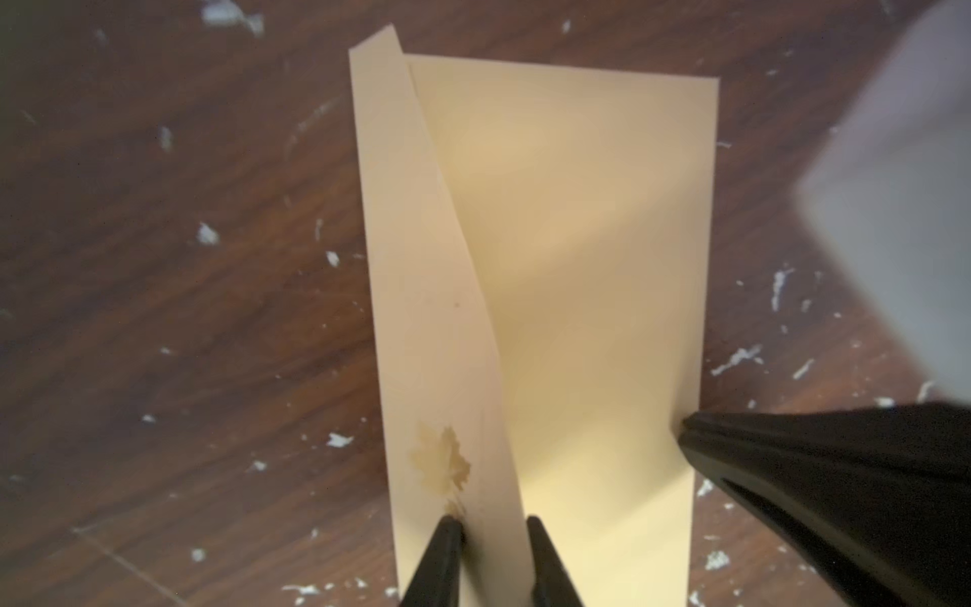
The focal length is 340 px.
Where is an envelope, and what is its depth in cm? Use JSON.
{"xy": [537, 173], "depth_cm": 10.0}
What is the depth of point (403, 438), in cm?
10.5
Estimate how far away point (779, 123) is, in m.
0.11
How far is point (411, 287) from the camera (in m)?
0.10
